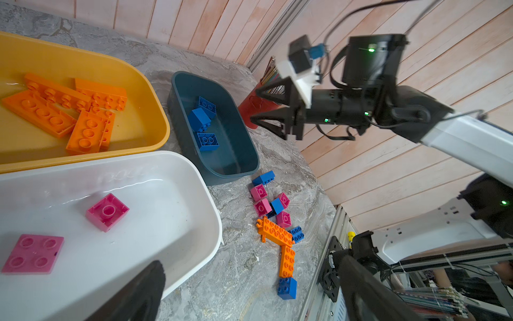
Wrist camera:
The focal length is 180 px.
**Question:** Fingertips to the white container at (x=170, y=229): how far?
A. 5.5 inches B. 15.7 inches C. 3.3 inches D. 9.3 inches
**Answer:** D

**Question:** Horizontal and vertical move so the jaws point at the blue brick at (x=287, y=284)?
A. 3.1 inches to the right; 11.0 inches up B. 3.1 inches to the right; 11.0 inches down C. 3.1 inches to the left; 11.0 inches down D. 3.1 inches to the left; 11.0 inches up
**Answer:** B

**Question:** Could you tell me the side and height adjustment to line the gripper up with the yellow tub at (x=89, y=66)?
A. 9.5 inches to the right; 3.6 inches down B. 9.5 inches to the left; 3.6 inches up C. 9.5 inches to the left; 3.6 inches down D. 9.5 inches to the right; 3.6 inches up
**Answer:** B

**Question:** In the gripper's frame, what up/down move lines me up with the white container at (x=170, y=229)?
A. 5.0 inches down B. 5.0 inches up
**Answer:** A

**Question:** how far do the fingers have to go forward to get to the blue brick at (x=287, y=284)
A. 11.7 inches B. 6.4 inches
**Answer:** B

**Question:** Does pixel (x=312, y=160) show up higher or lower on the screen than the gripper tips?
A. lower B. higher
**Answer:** B

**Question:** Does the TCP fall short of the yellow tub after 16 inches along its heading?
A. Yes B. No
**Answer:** B

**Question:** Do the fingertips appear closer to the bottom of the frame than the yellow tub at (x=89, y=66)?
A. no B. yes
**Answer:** B

